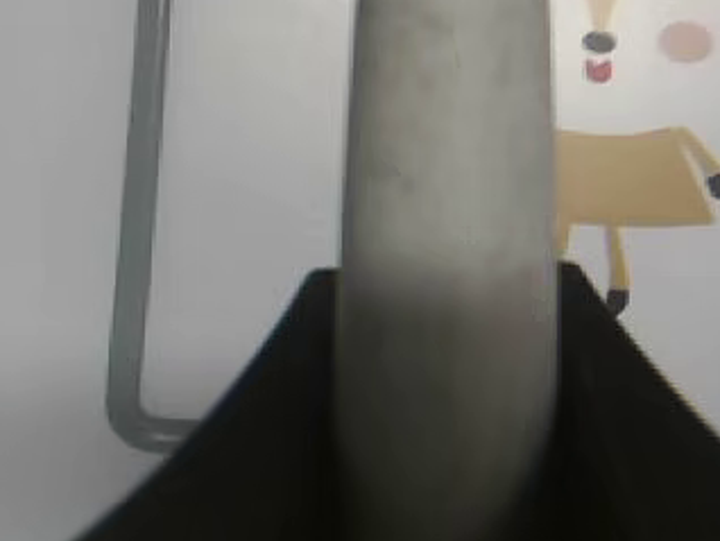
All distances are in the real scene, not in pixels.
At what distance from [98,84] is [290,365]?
0.197m

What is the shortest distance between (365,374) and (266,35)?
19.6 centimetres

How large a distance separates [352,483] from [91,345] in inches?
7.94

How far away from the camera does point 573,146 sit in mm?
272

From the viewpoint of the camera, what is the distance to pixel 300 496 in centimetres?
8.2

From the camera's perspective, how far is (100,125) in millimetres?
282

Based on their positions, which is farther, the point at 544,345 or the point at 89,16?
the point at 89,16

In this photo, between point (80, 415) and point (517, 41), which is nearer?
point (517, 41)

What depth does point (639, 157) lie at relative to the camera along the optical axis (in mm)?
271

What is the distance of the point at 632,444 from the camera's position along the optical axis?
0.084 metres

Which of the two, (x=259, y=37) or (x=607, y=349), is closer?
(x=607, y=349)

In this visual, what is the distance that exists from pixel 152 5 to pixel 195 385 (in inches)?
3.72

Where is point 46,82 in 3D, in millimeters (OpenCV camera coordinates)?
(-78, -47, 282)

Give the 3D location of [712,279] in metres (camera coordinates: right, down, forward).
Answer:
(0.087, 0.003, 0.272)

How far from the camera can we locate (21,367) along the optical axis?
28.7 cm

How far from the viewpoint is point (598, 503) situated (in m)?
0.081

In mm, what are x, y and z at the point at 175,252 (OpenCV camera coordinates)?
(-45, -5, 279)

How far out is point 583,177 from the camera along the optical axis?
0.894ft

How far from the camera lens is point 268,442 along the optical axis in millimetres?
88
